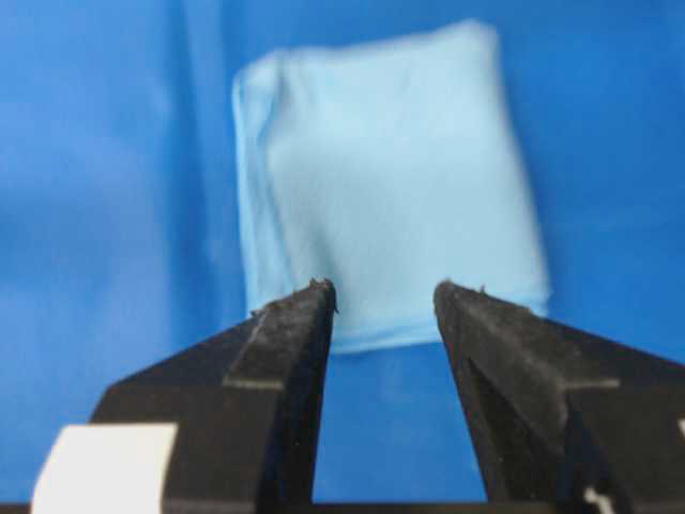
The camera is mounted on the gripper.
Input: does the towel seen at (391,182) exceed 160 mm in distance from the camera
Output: Yes.
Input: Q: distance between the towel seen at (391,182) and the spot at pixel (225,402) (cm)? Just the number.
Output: 27.0
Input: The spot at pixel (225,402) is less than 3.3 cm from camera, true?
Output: No.
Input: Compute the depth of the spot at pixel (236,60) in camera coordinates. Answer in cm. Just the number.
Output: 37.9
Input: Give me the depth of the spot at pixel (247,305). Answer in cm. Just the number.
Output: 33.8
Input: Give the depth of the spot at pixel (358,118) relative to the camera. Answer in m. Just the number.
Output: 0.351
